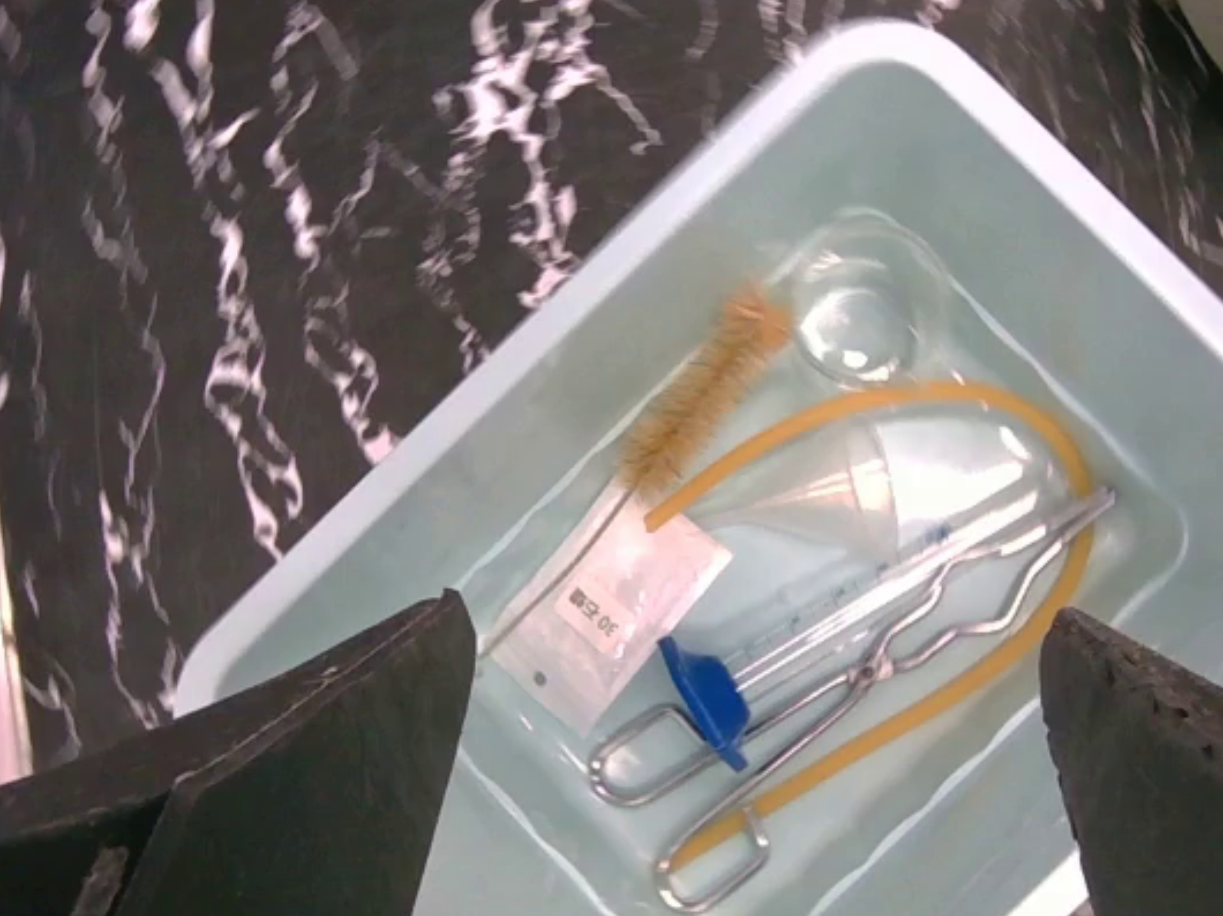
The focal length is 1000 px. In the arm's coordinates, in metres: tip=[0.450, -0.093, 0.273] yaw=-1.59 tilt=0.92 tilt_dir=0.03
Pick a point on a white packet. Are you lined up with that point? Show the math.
White packet: pixel (575, 649)
Going straight down, the gripper lands at: (799, 565)
Gap right in the picture ≈ -0.088 m
Gap up in the picture ≈ -0.034 m
Picture right, in the arm's axes = (cos(yaw), sin(yaw)) = (cos(-1.59), sin(-1.59)) = (-0.019, -1.000)
Picture up, in the arm's axes = (-sin(yaw), cos(yaw)) = (1.000, -0.019)
Move = gap right × picture right + gap up × picture up = -0.088 × (-0.019, -1.000) + (-0.034) × (1.000, -0.019) = (-0.032, 0.089) m
Goal = tip + move = (0.450, -0.093) + (-0.032, 0.089) = (0.418, -0.004) m
Length of the move = √((-0.032)² + 0.089²) = 0.095 m
Lined up (within 0.02 m)? 0.095 ≥ 0.02, so no
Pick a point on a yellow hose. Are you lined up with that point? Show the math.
Yellow hose: pixel (935, 393)
Going straight down, the gripper lands at: (799, 565)
Gap right in the picture ≈ 0.054 m
Gap up in the picture ≈ 0.068 m
Picture right, in the arm's axes = (cos(yaw), sin(yaw)) = (cos(-1.59), sin(-1.59)) = (-0.019, -1.000)
Picture up, in the arm's axes = (-sin(yaw), cos(yaw)) = (1.000, -0.019)
Move = gap right × picture right + gap up × picture up = 0.054 × (-0.019, -1.000) + 0.068 × (1.000, -0.019) = (0.067, -0.055) m
Goal = tip + move = (0.450, -0.093) + (0.067, -0.055) = (0.517, -0.148) m
Length of the move = √(0.067² + (-0.055)²) = 0.087 m
Lined up (within 0.02 m)? 0.087 ≥ 0.02, so no
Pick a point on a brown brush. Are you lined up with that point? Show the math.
Brown brush: pixel (698, 400)
Going straight down, the gripper lands at: (799, 565)
Gap right in the picture ≈ -0.035 m
Gap up in the picture ≈ 0.059 m
Picture right, in the arm's axes = (cos(yaw), sin(yaw)) = (cos(-1.59), sin(-1.59)) = (-0.019, -1.000)
Picture up, in the arm's axes = (-sin(yaw), cos(yaw)) = (1.000, -0.019)
Move = gap right × picture right + gap up × picture up = -0.035 × (-0.019, -1.000) + 0.059 × (1.000, -0.019) = (0.060, 0.034) m
Goal = tip + move = (0.450, -0.093) + (0.060, 0.034) = (0.510, -0.059) m
Length of the move = √(0.060² + 0.034²) = 0.069 m
Lined up (within 0.02 m)? 0.069 ≥ 0.02, so no
